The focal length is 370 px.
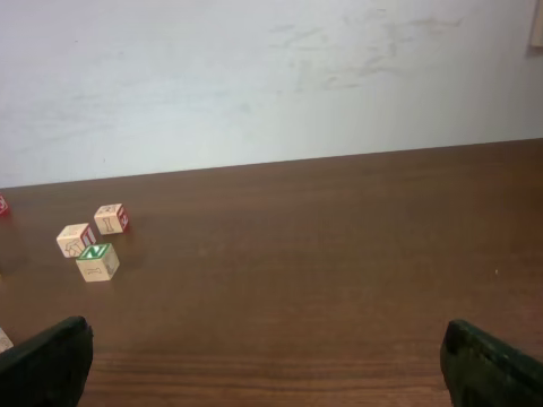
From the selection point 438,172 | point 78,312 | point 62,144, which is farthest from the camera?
point 62,144

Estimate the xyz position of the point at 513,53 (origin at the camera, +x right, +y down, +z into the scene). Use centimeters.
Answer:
(34.9, -21.7, 53.2)

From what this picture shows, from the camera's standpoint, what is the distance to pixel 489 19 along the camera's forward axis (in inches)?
20.16

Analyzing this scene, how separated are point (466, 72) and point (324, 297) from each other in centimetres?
42.5

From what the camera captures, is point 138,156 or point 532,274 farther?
point 138,156

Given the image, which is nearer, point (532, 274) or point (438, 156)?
point (532, 274)

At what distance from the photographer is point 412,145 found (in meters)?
0.607

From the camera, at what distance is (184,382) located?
28.1cm

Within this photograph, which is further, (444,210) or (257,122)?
(257,122)

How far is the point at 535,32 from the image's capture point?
509 millimetres

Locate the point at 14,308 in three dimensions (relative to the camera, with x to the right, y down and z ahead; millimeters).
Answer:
(-271, 110, 379)

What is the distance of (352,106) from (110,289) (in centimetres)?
43.3

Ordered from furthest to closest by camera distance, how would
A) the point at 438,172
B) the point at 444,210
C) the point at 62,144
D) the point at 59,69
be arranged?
1. the point at 62,144
2. the point at 59,69
3. the point at 438,172
4. the point at 444,210

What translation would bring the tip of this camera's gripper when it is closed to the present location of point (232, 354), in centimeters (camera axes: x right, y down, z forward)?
(-3.0, 8.8, 20.3)

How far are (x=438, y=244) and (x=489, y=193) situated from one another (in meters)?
0.135

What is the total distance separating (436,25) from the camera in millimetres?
518

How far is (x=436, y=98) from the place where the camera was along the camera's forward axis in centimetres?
56.8

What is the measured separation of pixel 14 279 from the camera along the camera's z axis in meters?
0.423

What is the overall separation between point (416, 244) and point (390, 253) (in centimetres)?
3.3

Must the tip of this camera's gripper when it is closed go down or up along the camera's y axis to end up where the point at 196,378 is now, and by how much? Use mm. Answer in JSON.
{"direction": "down", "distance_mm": 101}

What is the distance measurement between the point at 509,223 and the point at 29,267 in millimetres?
564

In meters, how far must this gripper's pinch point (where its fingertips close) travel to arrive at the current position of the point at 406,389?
0.211

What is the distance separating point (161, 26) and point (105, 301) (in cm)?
39.7

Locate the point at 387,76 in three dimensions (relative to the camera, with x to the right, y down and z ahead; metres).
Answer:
(0.175, -0.192, 0.556)

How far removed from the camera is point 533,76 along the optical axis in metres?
0.545

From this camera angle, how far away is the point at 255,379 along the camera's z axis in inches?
10.89

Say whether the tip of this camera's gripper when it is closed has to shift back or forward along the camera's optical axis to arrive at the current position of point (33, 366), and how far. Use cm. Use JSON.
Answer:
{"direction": "back", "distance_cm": 2.4}
